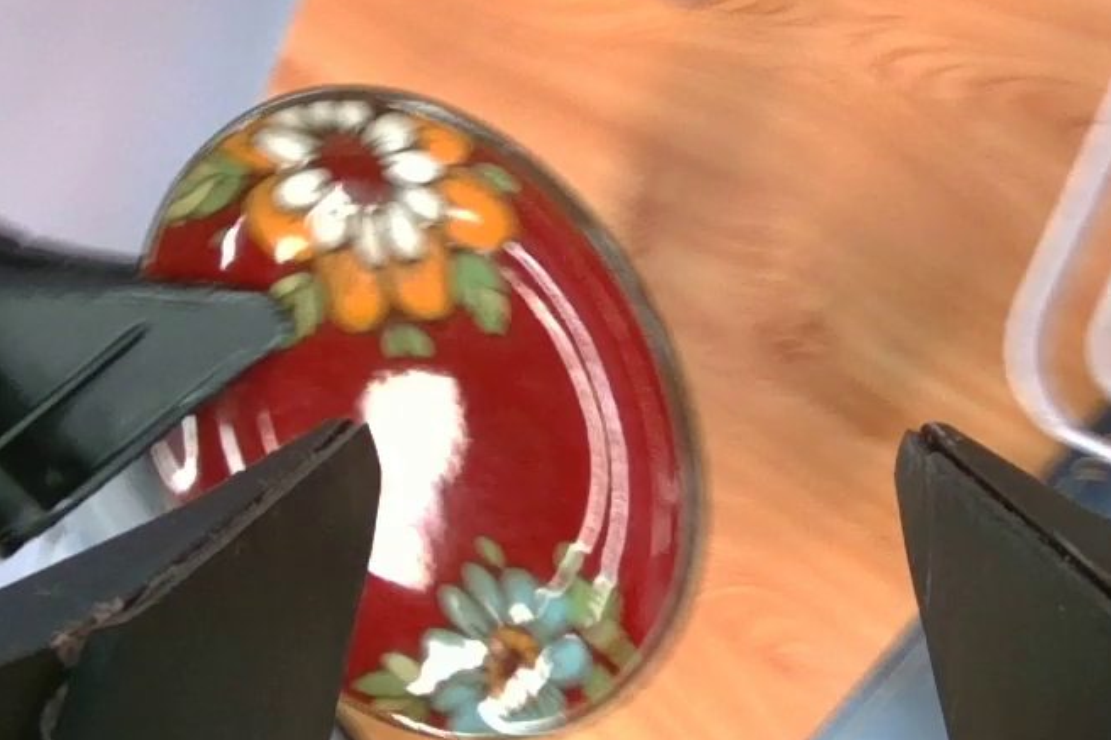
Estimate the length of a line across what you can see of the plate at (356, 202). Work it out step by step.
Actual size ~ 15.2 cm
Edges: (207, 146), (644, 667)
Size in pixels = sqrt((644 - 207)**2 + (667 - 146)**2) = 680 px
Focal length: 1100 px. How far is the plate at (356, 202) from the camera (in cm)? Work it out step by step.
Depth = focal length * actual size / size in pixels = 1100 * 15.2 / 680 = 24.6 cm
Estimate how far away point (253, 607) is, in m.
0.11
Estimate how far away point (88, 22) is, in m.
0.62
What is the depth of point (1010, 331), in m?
0.34
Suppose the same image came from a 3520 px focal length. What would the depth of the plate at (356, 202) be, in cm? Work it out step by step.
Depth = focal length * actual size / size in pixels = 3520 * 15.2 / 680 = 78.7 cm
